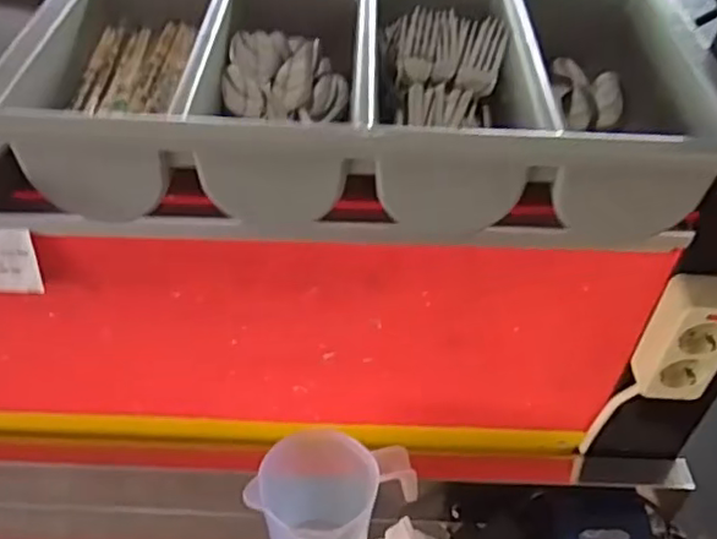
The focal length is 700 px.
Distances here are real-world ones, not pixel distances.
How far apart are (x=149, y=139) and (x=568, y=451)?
1.785 ft

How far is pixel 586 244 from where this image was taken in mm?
510

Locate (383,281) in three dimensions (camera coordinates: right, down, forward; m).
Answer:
(0.021, 0.010, 0.599)

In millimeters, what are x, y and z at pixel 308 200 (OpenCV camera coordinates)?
(-34, -47, 489)

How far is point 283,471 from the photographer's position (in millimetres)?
655

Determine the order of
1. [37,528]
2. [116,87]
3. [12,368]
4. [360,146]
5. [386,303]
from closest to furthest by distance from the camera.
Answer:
1. [360,146]
2. [116,87]
3. [386,303]
4. [12,368]
5. [37,528]

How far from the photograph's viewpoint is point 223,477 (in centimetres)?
85.6

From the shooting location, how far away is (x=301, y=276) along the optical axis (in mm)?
593

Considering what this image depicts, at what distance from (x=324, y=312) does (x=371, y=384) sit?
108 millimetres

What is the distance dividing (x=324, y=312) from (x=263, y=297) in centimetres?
5.7

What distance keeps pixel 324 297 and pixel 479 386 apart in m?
0.203

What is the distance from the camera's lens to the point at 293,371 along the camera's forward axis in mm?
684

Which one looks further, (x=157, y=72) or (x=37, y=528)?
(x=37, y=528)

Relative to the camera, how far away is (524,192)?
479 millimetres

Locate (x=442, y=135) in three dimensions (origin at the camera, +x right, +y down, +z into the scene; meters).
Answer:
(0.053, -0.084, 0.454)

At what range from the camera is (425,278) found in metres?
0.598

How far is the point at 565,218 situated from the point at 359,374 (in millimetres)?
273

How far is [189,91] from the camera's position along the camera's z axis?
478mm

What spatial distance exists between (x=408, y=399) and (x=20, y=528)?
496 millimetres

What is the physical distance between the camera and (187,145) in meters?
0.460

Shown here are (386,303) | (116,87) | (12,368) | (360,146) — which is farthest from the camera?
(12,368)

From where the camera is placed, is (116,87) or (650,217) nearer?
(650,217)

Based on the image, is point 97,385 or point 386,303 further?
point 97,385
